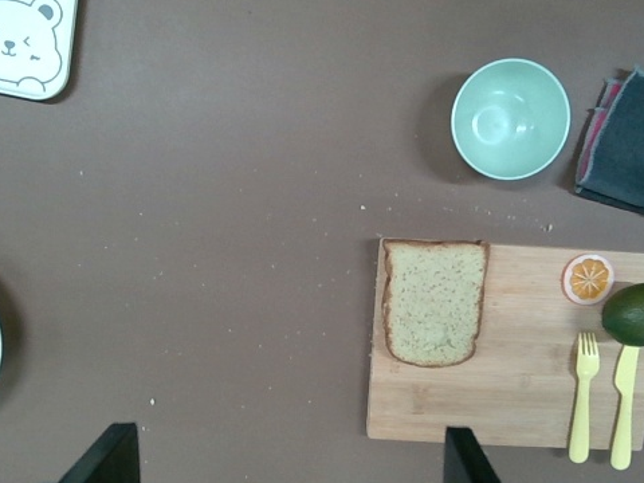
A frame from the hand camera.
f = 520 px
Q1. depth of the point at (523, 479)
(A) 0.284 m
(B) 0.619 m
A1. (B)

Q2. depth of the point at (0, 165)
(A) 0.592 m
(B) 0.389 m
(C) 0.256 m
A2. (A)

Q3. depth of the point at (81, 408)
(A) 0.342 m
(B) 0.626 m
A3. (B)

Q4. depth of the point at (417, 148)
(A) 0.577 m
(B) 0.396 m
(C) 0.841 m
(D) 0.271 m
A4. (A)

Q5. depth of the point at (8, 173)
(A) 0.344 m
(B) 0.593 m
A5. (B)

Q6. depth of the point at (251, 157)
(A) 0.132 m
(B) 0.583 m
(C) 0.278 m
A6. (B)

